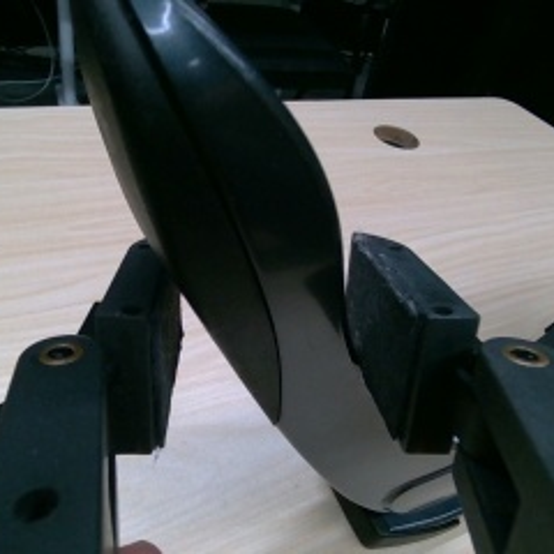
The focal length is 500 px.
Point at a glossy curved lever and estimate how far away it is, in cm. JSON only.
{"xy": [218, 167], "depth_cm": 7.0}
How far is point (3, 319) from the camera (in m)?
0.28
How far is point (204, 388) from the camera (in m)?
0.27
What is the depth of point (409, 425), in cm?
8.2
